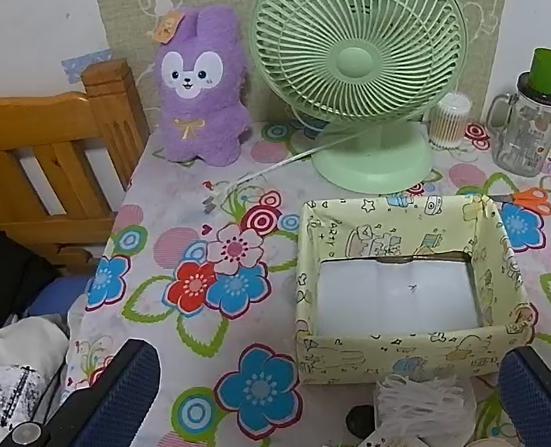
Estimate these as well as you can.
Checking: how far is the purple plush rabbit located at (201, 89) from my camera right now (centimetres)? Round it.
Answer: 55 cm
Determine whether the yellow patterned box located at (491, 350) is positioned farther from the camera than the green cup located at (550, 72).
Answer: no
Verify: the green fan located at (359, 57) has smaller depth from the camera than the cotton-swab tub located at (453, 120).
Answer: yes
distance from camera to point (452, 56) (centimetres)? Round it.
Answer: 38 cm
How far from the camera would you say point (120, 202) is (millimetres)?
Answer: 830 mm
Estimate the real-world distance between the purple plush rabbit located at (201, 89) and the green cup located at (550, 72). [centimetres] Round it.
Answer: 46 cm
